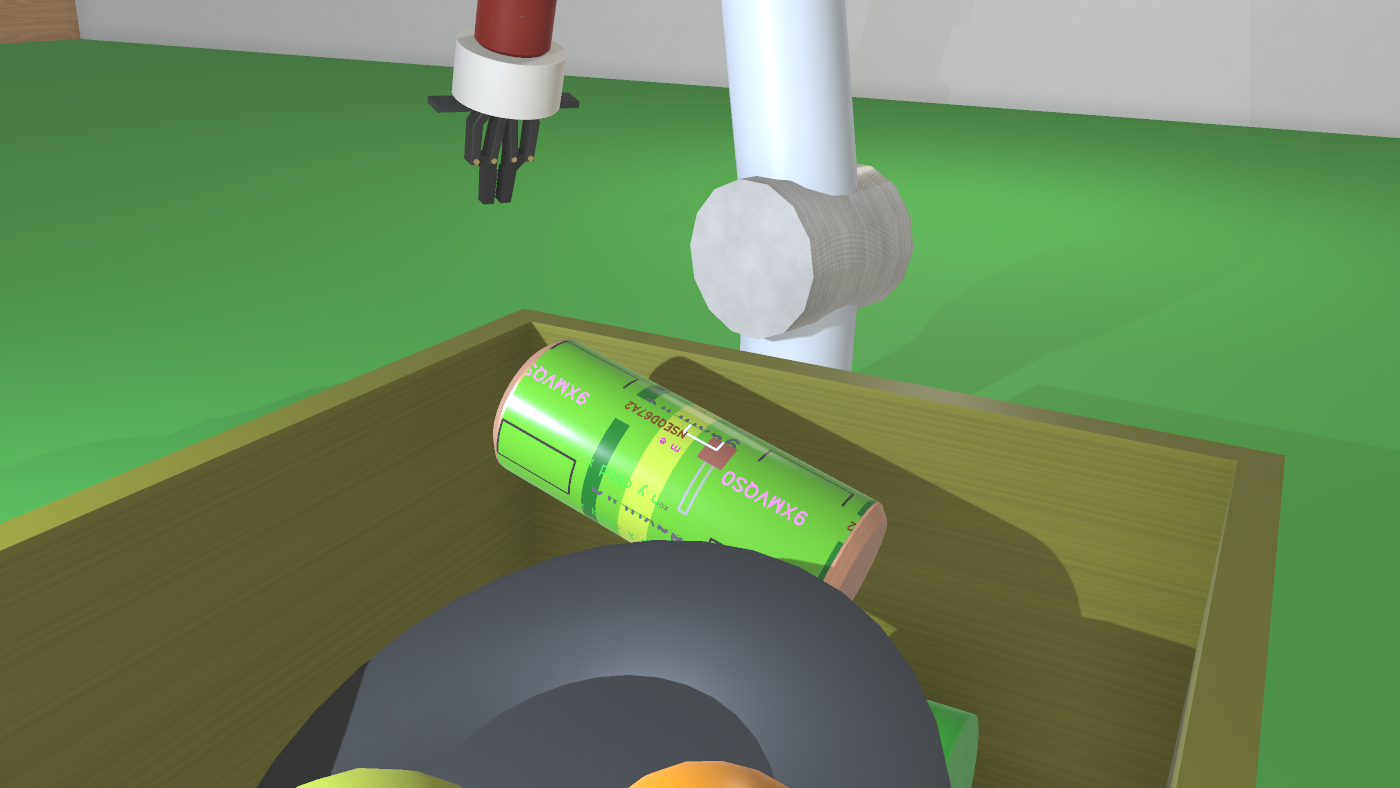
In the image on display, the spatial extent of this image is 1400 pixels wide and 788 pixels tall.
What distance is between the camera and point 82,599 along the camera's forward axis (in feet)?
1.03

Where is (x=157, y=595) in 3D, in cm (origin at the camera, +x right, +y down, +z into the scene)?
(-15.8, 5.9, 33.6)

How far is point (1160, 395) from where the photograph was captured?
918 millimetres

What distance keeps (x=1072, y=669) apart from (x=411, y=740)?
0.771 feet

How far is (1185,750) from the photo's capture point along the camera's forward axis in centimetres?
23.1

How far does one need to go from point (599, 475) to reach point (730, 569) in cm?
7.0

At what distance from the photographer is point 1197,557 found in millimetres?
384

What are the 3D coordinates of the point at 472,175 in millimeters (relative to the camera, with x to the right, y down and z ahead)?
(-337, -324, 1705)

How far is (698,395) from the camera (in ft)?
1.49

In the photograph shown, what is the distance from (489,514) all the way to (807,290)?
27.3 centimetres

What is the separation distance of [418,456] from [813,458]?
0.489ft

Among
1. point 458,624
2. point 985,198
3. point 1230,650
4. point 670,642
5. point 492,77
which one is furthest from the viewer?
point 985,198

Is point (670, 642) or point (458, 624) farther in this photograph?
point (458, 624)

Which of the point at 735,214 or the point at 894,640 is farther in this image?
the point at 735,214

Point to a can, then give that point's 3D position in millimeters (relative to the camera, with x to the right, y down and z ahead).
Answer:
(675, 468), at (-8, 24, 376)

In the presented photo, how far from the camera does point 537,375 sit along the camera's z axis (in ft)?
1.30

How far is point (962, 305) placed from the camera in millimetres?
1141

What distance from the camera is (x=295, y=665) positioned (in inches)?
15.50
